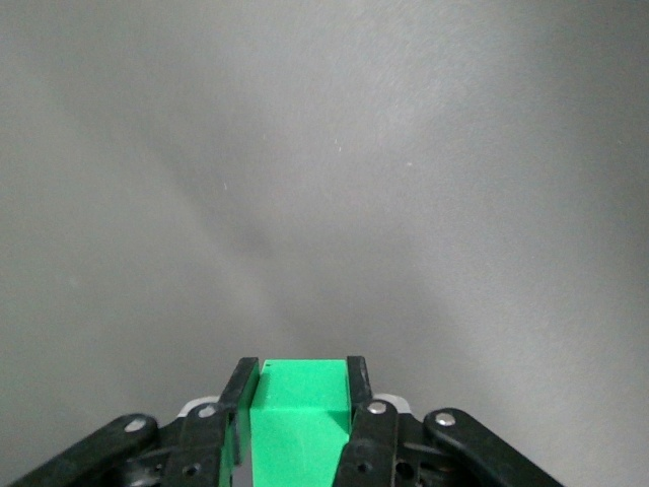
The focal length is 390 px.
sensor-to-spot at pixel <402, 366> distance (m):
0.303
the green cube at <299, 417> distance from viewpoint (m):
0.128
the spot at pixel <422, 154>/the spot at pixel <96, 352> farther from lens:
spot at pixel <96, 352>
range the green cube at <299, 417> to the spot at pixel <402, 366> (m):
0.191
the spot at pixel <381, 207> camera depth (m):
0.281
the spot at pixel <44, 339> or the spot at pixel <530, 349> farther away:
spot at pixel <44, 339>
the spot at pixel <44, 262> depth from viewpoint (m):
0.326
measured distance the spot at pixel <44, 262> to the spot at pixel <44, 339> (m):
0.071
